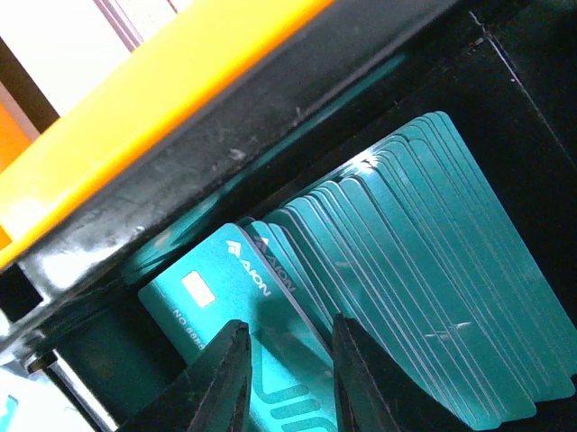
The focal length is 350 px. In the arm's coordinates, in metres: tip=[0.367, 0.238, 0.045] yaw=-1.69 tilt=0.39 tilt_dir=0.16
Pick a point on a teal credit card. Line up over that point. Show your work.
Teal credit card: pixel (259, 297)
Spot straight below the gripper: (293, 331)
Offset right in the image ≈ -0.010 m
Offset up in the image ≈ 0.010 m
Image right, in the arm's axes = (cos(yaw), sin(yaw)) = (cos(-1.69), sin(-1.69)) = (-0.119, -0.993)
Image up, in the arm's axes = (-sin(yaw), cos(yaw)) = (0.993, -0.119)
Move = offset right × image right + offset up × image up = -0.010 × (-0.119, -0.993) + 0.010 × (0.993, -0.119) = (0.011, 0.009) m
Target = tip + move = (0.367, 0.238) + (0.011, 0.009) = (0.378, 0.247) m
Length of the move = √(0.011² + 0.009²) = 0.014 m
Lined up already (within 0.02 m)? 0.014 < 0.02, so yes
